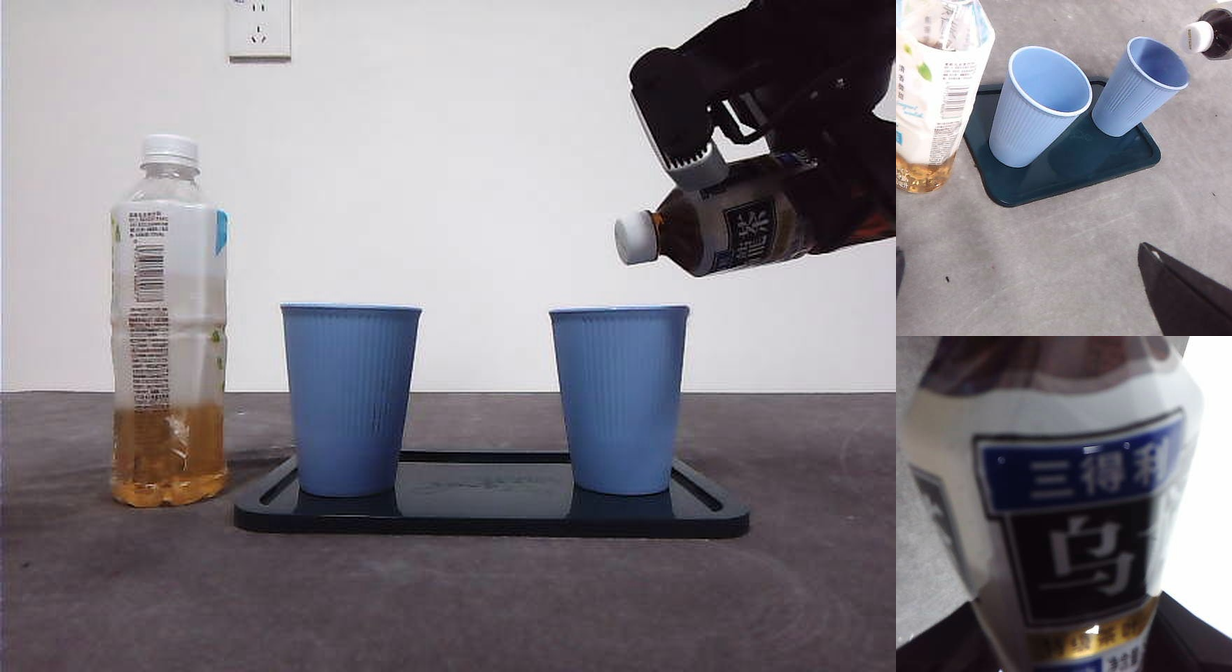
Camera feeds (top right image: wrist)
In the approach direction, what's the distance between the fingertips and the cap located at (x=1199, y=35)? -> approximately 32.1 cm
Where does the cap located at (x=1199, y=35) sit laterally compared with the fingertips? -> right 20.9 cm
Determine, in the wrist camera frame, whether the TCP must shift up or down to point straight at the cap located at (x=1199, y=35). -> up
